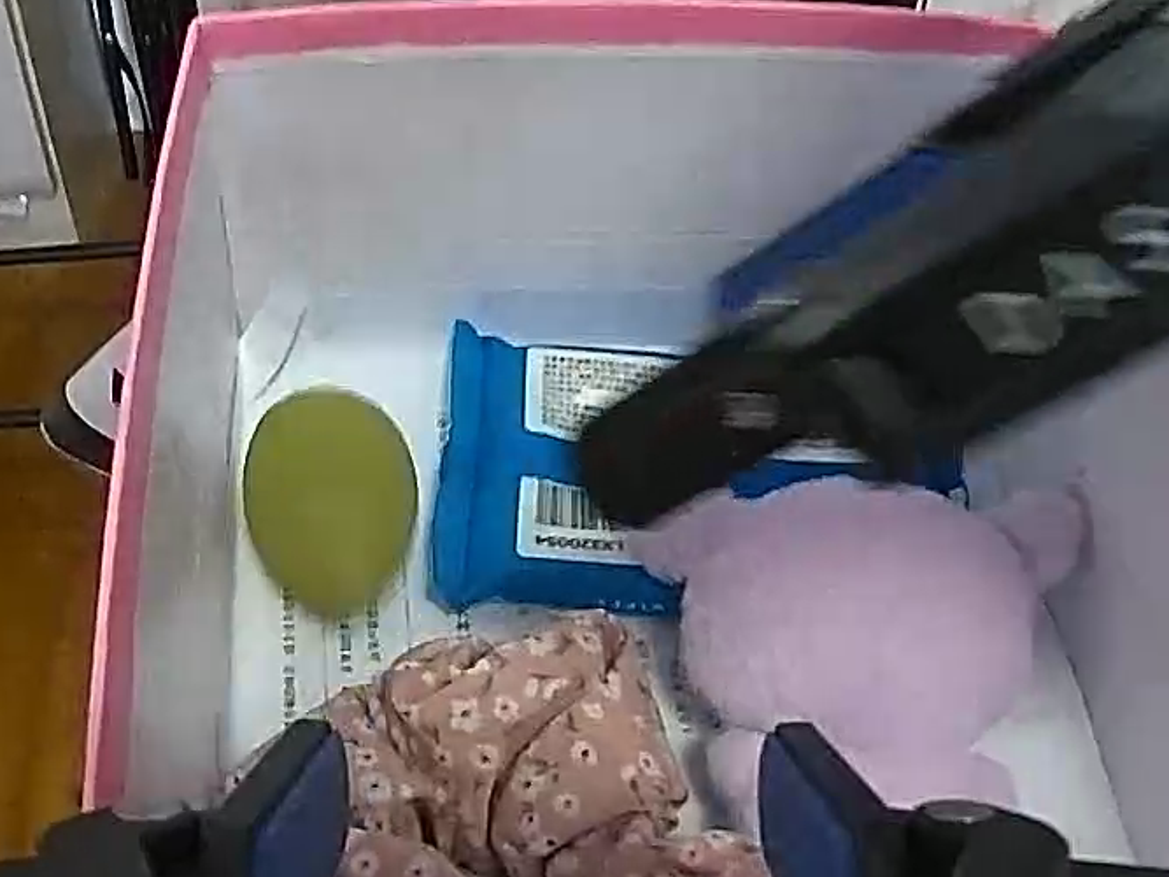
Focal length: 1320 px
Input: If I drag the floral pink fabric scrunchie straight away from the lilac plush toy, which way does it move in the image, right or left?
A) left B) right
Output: A
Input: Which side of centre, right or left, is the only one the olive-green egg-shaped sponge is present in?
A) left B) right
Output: A
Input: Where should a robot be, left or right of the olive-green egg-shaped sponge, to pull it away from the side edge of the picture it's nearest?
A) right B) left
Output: A
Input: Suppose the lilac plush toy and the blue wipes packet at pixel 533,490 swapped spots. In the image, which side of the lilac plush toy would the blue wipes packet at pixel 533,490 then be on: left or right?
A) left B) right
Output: B
